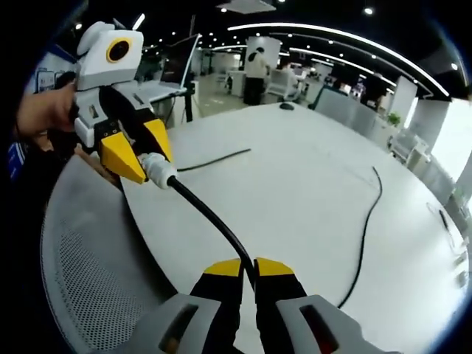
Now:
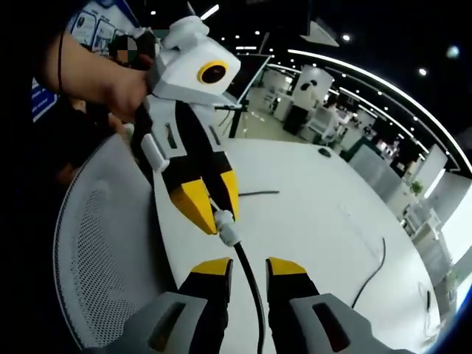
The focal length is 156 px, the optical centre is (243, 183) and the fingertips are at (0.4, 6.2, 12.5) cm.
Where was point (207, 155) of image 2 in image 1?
[130, 115]
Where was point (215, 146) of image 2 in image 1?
[138, 105]
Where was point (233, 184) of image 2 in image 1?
[160, 130]
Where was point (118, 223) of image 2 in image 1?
[96, 232]
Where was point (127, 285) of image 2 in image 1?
[121, 298]
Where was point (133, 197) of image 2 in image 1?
[107, 206]
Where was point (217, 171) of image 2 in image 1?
[140, 123]
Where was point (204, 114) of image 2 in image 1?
[127, 88]
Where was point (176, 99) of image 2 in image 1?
[98, 86]
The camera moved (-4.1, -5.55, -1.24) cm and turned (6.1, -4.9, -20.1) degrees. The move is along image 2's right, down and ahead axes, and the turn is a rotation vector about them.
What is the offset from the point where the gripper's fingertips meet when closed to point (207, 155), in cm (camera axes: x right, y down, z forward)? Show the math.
Match in image 1: (130, 115)
Lens distortion: too large to triangulate
Depth ≈ 14.1 cm
Right of the camera = (x - centre x) · depth / focal length = (207 - 243) · 14.1 / 156 = -3.3 cm
Down from the camera = (y - centre y) · depth / focal length = (155 - 183) · 14.1 / 156 = -2.5 cm
From the fingertips = (right, down, depth) - fingertips = (-3.3, -2.5, 14.1) - (0.4, 6.2, 12.5) = (-3.7, -8.7, 1.6) cm
Between the fingers? no
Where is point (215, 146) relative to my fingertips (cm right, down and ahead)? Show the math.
Match in image 1: (138, 105)
Lens distortion: too large to triangulate
Depth ≈ 14.8 cm
Right of the camera = (x - centre x) · depth / focal length = (215 - 243) · 14.8 / 156 = -2.7 cm
Down from the camera = (y - centre y) · depth / focal length = (146 - 183) · 14.8 / 156 = -3.5 cm
From the fingertips = (right, down, depth) - fingertips = (-2.7, -3.5, 14.8) - (0.4, 6.2, 12.5) = (-3.1, -9.7, 2.3) cm
Between the fingers? no
